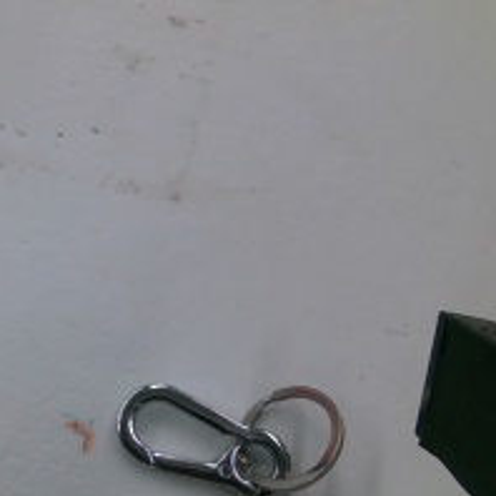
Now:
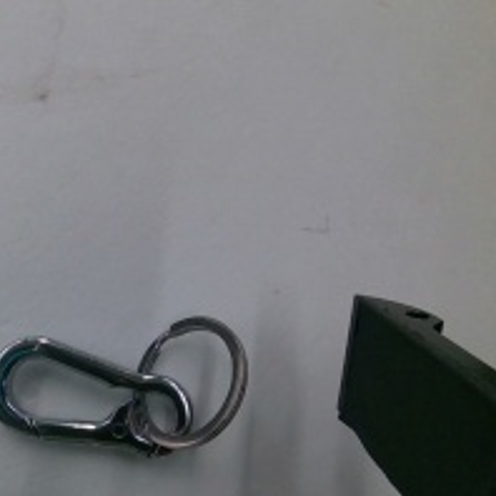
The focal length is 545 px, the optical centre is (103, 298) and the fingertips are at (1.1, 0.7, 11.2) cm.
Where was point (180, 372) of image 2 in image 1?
[278, 430]
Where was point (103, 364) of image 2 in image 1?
[215, 414]
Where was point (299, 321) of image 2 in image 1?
[381, 403]
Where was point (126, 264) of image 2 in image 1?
[237, 337]
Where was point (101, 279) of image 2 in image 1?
[215, 346]
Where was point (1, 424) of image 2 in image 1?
[122, 454]
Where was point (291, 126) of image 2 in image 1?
[378, 247]
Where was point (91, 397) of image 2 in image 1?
[202, 441]
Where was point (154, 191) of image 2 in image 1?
[262, 283]
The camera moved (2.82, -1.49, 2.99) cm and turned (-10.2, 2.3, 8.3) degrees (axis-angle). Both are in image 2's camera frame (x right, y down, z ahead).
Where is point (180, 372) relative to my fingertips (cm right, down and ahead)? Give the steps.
In image 1: (278, 430)
Lens distortion: small
Corrected for the turn = (278, 430) rotated by (10.2, -2.3, -8.3) degrees = (260, 306)
Shift in x = 260 - 180 = 80 px
Pixels from centre = 260 - 103 = 157 px
Depth = (focal length × move right - pixels from centre × move ahead) / shift = (545 × 2.82 - 157 × 2.99) / 80 = (1536.9 - 469.43) / 80 = 1067.47 / 80 = 13.3 cm
Right of the camera = (x - centre x) × depth / focal length = (180 - 103) × 13.3 / 545 = 1.9 cm
Down from the camera = (y - centre y) × depth / focal length = (372 - 298) × 13.3 / 545 = 1.8 cm
Offset = (right, down, depth) - fingertips = (1.9, 1.8, 13.3) - (1.1, 0.7, 11.2) = (0.8, 1.1, 2.1) cm
Between the fingers? no
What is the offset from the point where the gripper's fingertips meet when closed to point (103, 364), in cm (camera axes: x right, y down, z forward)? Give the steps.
In image 1: (215, 414)
Lens distortion: small
Corrected for the turn = (215, 414) rotated by (10.2, -2.3, -8.3) degrees = (199, 300)
Shift in x = 199 - 103 = 96 px
Pixels from centre = 199 - 103 = 96 px
Depth = (focal length × move right - pixels from centre × move ahead) / shift = (545 × 2.82 - 96 × 2.99) / 96 = (1536.9 - 287.04) / 96 = 1249.86 / 96 = 13.0 cm
Right of the camera = (x - centre x) × depth / focal length = (103 - 103) × 13.0 / 545 = 0.0 cm
Down from the camera = (y - centre y) × depth / focal length = (364 - 298) × 13.0 / 545 = 1.6 cm
Offset = (right, down, depth) - fingertips = (0.0, 1.6, 13.0) - (1.1, 0.7, 11.2) = (-1.1, 0.9, 1.8) cm
Between the fingers? maybe
